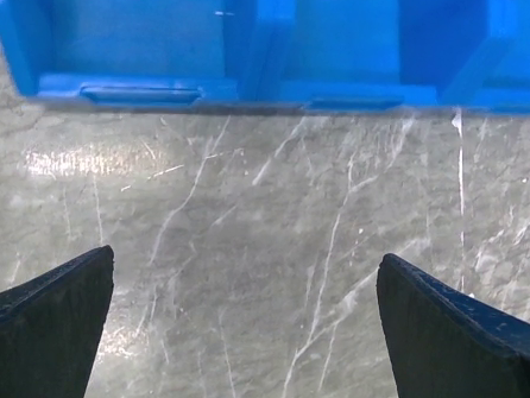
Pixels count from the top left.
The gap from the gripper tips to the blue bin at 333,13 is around 12 inches.
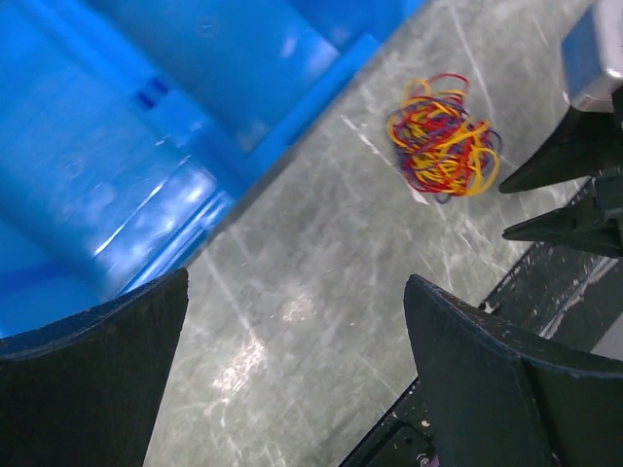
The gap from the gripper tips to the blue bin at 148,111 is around 5 inches.
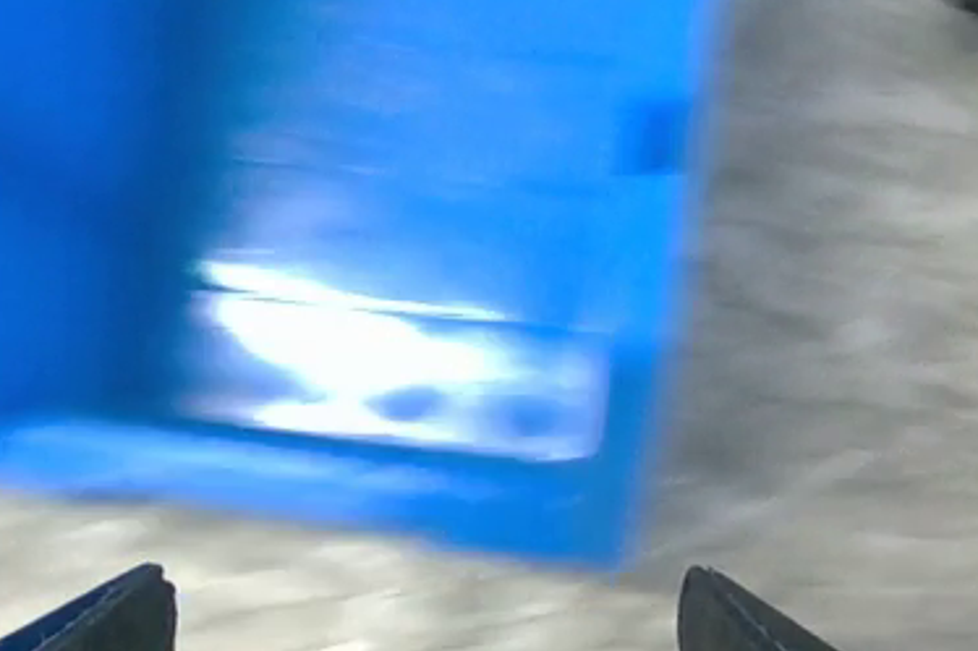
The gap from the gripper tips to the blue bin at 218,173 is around 6 inches.
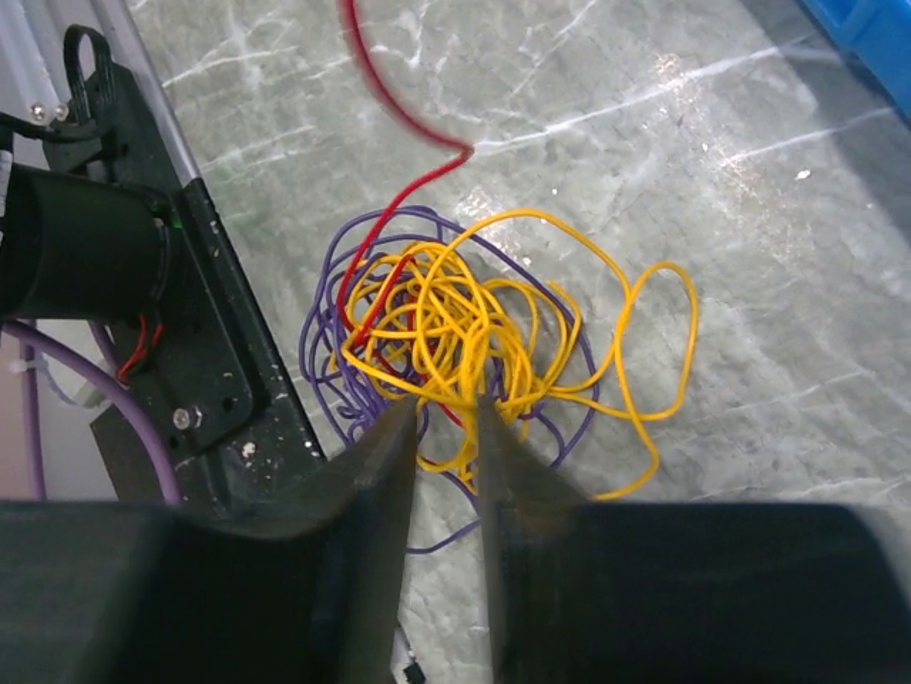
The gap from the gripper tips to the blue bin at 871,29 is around 5 inches.
